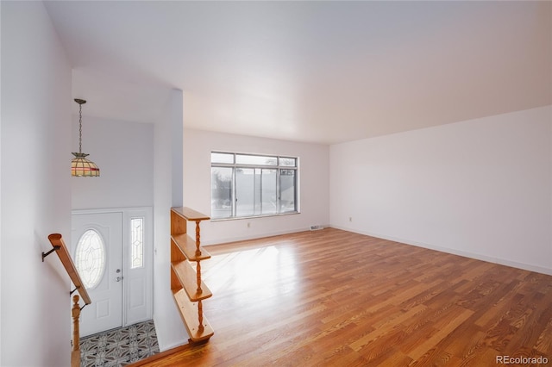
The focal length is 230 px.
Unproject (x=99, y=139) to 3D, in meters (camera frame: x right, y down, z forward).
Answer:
(-3.06, -0.76, 4.04)

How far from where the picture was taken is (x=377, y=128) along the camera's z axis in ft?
16.5

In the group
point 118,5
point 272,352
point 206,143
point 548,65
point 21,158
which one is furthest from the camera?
point 206,143

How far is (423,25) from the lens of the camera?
175 cm

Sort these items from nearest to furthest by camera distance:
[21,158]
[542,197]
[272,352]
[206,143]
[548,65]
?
[21,158] < [272,352] < [548,65] < [542,197] < [206,143]

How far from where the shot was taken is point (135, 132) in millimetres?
4363

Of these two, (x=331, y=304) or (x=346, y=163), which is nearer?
(x=331, y=304)

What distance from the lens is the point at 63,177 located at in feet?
6.68

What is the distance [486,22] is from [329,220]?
19.6ft

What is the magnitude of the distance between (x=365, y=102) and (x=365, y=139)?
2.95 metres

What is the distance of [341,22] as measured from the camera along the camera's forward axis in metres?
1.71

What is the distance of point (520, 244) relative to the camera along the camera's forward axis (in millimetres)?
3783

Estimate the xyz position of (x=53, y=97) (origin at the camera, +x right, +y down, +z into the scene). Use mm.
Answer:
(-1687, -650, 1760)

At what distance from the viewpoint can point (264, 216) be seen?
19.7ft

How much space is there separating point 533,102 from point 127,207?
22.1ft

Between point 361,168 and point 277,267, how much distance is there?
3.80m

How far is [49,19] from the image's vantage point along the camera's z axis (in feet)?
5.42

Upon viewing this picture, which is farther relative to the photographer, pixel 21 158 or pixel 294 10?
pixel 294 10

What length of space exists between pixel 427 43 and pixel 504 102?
246 centimetres

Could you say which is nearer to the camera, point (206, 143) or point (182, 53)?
point (182, 53)

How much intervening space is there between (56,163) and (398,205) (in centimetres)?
591

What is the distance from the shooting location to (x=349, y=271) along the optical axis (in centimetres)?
365

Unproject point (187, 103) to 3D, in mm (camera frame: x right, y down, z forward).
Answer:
(-1308, -1180, 3439)
